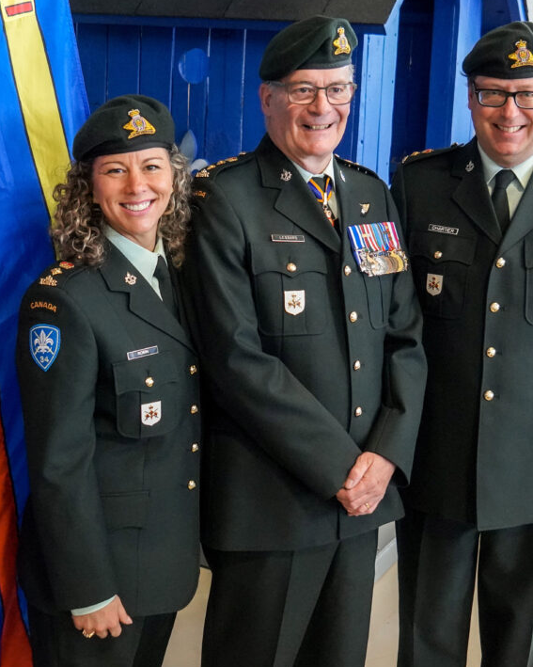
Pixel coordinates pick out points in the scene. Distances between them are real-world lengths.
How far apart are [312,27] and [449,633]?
4.30ft

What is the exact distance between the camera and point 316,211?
189 centimetres

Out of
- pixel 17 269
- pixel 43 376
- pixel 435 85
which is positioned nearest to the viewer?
pixel 43 376

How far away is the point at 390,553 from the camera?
334 centimetres

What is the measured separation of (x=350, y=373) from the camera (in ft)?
6.25

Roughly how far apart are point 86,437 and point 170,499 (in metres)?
0.22

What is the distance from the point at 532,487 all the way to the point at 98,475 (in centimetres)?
88

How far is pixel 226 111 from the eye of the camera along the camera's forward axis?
331 cm

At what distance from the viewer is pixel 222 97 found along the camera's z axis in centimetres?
330

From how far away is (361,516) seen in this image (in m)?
1.94

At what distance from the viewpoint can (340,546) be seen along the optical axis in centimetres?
197

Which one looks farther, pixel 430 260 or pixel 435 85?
pixel 435 85

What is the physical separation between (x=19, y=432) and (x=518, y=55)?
1.26m

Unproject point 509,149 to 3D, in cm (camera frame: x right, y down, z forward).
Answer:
(48, -36, 193)

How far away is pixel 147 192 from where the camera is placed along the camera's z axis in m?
1.73

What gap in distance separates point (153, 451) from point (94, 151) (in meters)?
0.55

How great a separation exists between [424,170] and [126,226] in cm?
71

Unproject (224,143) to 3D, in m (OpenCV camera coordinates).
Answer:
(-0.15, -0.65, 3.35)

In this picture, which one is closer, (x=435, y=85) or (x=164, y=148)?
(x=164, y=148)

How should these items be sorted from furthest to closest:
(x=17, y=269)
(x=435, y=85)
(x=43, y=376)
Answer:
(x=435, y=85), (x=17, y=269), (x=43, y=376)

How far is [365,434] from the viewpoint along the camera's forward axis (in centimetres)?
194

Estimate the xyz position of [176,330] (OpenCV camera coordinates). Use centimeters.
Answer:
(-17, -1, 180)

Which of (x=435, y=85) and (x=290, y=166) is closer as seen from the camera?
(x=290, y=166)
